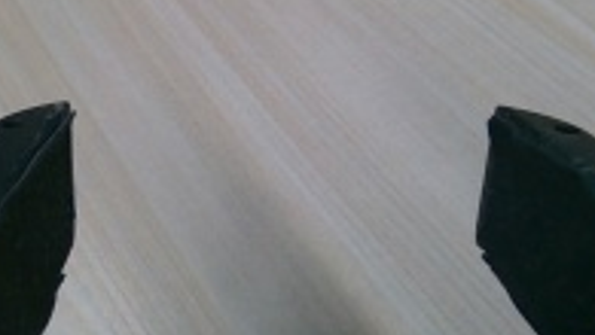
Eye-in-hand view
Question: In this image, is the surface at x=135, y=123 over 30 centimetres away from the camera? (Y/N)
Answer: N

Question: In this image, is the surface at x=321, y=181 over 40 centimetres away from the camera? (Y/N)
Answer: N

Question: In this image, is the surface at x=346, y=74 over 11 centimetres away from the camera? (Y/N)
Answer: Y

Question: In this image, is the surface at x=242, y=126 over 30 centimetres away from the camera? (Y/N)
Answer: N

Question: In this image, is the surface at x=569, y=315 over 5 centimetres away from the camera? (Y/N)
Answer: Y

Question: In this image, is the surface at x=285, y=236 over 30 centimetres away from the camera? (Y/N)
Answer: N

